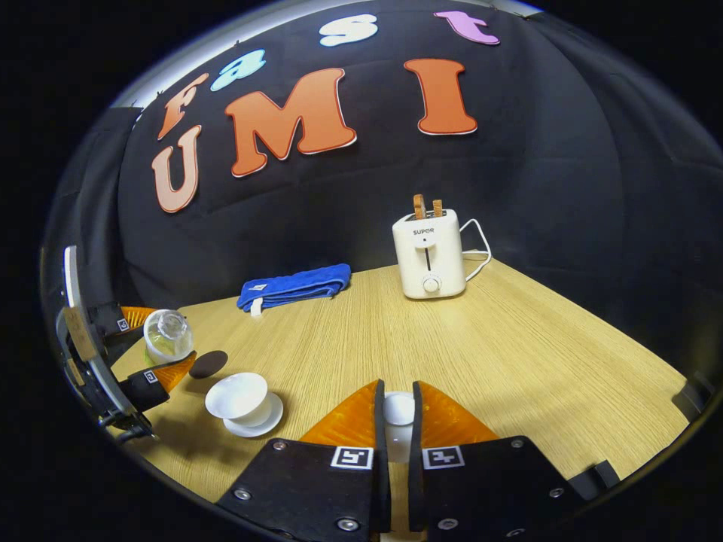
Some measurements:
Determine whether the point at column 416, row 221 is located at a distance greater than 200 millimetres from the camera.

Yes.

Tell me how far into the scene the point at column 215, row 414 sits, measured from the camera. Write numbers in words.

One hundred sixty-three millimetres.

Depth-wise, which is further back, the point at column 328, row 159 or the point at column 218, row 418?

The point at column 328, row 159.

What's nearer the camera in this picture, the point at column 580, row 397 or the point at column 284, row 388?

The point at column 580, row 397.

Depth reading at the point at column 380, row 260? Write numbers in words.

Six hundred ninety millimetres.

